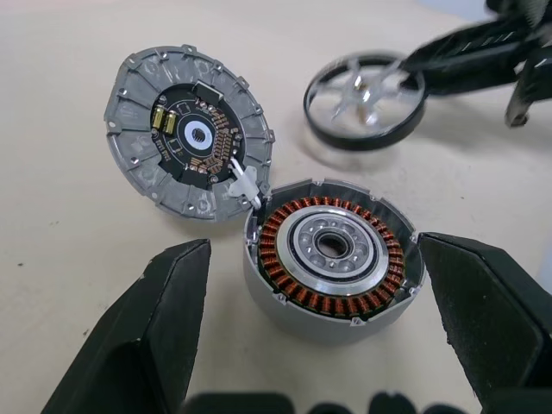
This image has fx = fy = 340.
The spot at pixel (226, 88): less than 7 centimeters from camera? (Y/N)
N
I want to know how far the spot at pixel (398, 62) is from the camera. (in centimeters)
21.8 centimeters, roughly.
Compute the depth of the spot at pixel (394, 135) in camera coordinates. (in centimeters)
It's 20.8 centimeters away.
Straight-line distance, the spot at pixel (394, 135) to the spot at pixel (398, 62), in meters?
Close to 0.052 meters.
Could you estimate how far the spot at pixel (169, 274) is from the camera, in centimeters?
It's about 7.4 centimeters away.
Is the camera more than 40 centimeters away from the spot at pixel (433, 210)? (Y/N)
N
